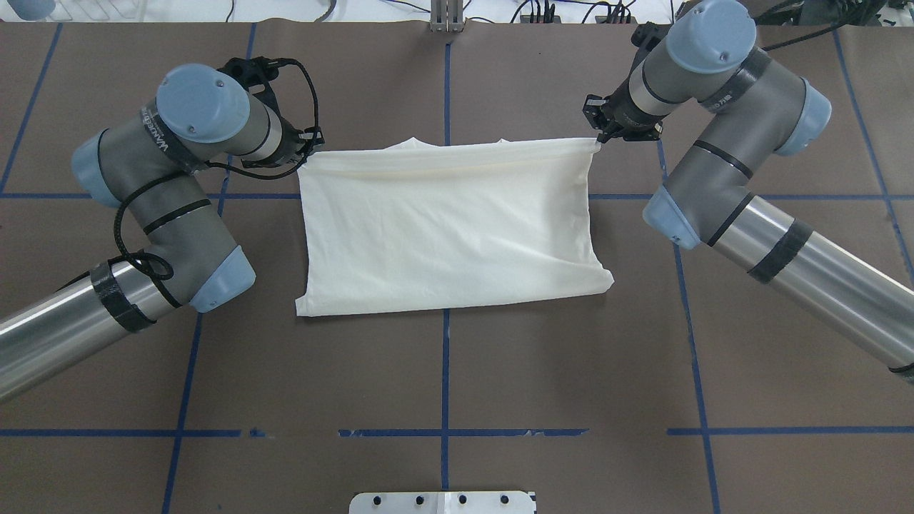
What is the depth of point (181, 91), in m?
0.49
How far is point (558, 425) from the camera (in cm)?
76.2
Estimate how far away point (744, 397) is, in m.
0.79
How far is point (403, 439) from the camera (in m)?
0.76
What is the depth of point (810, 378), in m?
0.79
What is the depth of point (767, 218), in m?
0.54
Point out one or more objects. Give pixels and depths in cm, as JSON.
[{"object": "blue plastic cup", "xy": [27, 10], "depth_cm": 107.7}]
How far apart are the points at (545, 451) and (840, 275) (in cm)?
44.7
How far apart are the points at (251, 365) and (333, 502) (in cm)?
24.4
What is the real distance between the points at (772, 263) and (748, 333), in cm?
33.8
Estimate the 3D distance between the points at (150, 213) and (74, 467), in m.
0.47
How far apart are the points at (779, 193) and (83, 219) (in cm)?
123.8
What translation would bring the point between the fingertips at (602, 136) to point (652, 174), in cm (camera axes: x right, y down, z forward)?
11.5, 5.0, 8.1
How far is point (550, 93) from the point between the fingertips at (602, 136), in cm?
19.3
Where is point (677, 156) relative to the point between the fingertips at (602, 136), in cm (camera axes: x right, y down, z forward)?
16.8, 1.4, 9.6
